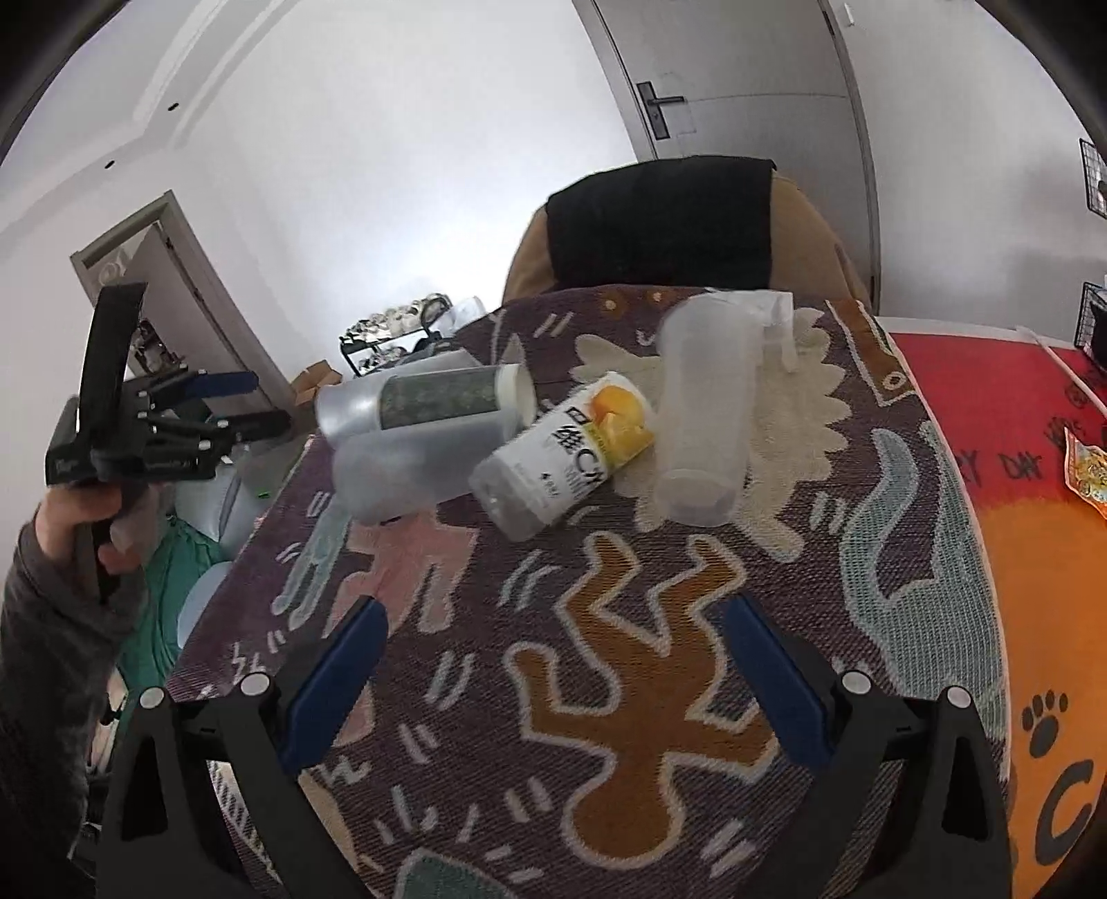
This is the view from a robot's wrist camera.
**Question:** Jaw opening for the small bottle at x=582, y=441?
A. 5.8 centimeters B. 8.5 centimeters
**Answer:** A.

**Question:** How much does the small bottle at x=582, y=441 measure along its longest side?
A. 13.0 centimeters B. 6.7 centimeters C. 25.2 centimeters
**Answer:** A.

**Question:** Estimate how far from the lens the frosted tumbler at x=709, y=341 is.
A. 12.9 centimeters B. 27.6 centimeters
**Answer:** B.

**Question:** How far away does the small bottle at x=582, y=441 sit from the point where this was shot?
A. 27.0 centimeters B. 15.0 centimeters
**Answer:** A.

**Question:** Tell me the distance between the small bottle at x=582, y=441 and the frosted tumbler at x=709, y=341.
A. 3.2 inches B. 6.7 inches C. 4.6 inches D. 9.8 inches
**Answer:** C.

